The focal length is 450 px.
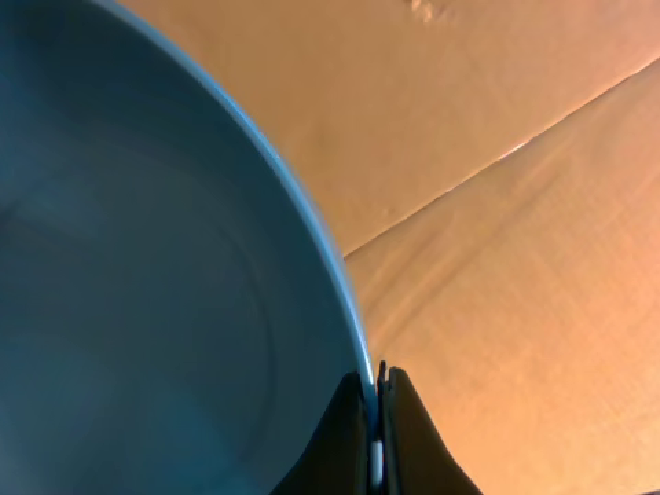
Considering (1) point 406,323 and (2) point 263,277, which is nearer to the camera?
(2) point 263,277

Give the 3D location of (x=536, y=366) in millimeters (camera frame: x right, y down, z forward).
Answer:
(185, 106, 384)

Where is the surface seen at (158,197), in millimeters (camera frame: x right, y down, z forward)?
(-50, -15, 135)

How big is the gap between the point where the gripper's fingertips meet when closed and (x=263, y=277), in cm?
5.2

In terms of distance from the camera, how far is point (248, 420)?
0.467ft

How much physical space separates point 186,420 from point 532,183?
261mm

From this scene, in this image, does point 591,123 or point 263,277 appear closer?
point 263,277

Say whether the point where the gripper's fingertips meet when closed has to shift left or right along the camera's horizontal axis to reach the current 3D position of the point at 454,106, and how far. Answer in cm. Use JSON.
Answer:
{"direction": "right", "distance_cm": 7.4}

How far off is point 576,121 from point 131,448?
11.51 inches

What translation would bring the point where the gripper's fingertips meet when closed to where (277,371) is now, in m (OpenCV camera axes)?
(-0.023, 0.003, 0.041)

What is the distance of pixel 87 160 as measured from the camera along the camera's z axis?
5.42 inches

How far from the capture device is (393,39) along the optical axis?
27.2 centimetres

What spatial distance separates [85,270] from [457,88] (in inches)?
9.18

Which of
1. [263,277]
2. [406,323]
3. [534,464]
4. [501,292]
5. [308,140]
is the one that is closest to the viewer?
[263,277]

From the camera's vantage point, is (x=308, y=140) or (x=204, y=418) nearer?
(x=204, y=418)

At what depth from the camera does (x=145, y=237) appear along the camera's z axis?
139 mm

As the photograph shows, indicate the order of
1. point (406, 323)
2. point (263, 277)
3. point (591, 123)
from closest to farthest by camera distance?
point (263, 277) → point (591, 123) → point (406, 323)

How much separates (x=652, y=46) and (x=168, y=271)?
0.284 meters

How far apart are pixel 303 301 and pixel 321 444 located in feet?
0.221

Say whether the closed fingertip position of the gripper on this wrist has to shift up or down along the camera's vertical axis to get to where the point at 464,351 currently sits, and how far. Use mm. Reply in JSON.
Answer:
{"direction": "down", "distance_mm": 59}

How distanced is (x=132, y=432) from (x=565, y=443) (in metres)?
0.430

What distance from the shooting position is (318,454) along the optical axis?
0.061m

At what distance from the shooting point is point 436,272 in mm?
357

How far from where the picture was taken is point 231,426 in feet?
0.474

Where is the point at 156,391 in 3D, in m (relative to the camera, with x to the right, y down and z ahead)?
(-0.056, 0.046, 0.149)

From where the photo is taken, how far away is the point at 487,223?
32.3cm

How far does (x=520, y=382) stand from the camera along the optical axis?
15.73 inches
